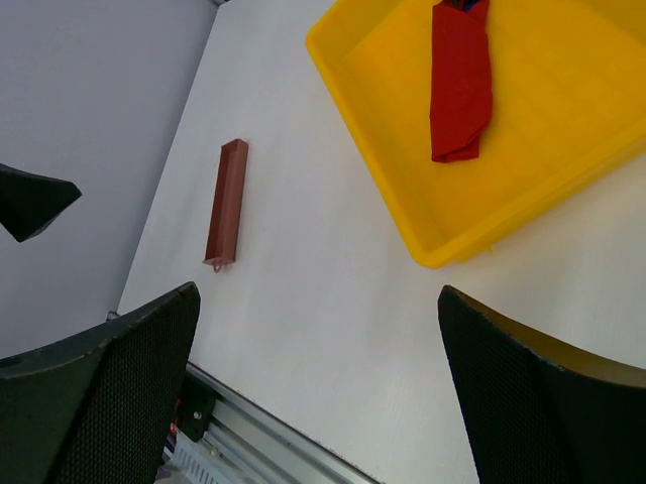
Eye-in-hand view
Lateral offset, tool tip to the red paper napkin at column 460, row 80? 0.133 metres to the right
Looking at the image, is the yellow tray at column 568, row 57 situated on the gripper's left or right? Right
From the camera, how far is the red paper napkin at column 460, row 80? 0.380 metres
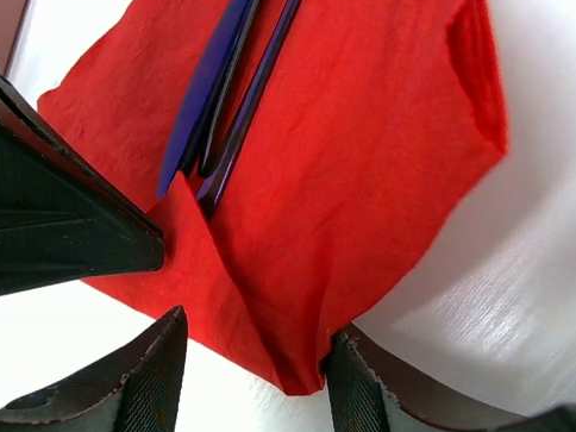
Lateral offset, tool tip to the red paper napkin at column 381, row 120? 0.039 metres to the right
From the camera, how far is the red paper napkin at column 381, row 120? 0.143 metres
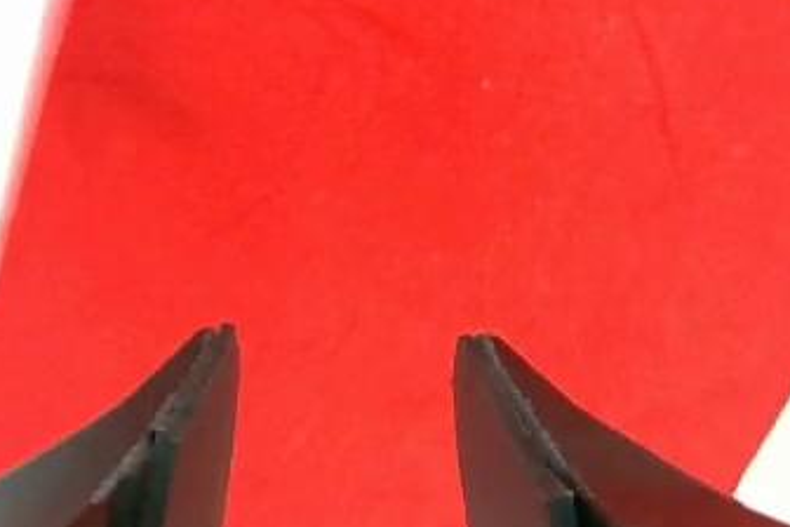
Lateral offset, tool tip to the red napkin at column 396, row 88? 0.011 metres to the right
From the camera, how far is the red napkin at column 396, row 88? 0.214 metres
